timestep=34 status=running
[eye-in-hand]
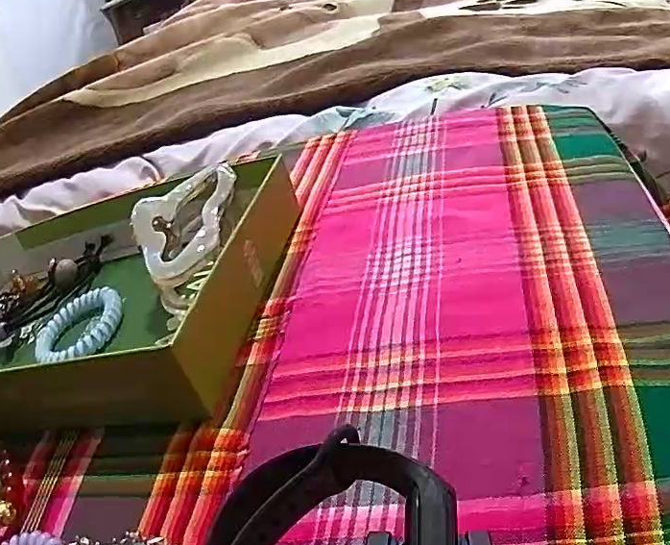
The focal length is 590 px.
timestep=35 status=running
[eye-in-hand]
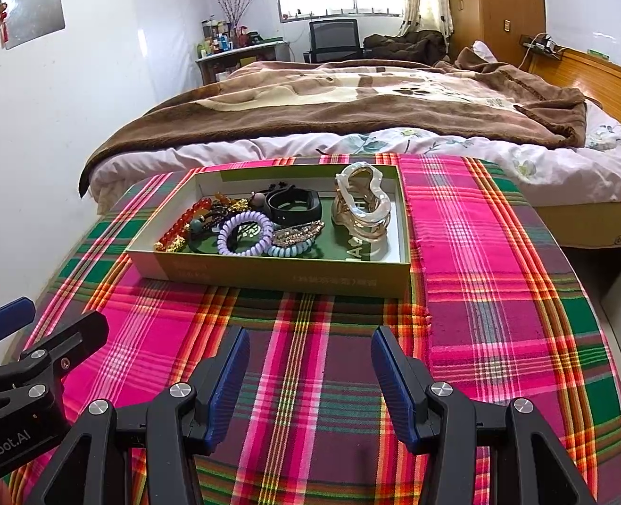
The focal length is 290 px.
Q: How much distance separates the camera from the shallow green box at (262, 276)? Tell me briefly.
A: 21.3 centimetres, roughly.
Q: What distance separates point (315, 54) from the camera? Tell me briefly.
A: Around 214.1 centimetres.
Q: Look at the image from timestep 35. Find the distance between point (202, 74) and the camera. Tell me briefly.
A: 209.9 centimetres.
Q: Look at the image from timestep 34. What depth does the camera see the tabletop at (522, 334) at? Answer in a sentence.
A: It's 19.6 centimetres away.
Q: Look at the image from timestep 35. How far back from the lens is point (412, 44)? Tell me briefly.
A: Looks like 180.5 centimetres.
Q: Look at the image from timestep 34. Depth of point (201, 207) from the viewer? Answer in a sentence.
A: It's about 28.8 centimetres away.
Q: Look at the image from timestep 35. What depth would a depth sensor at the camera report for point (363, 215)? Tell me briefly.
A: Estimated at 23.0 centimetres.
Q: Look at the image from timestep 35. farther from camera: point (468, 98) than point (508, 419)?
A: Yes
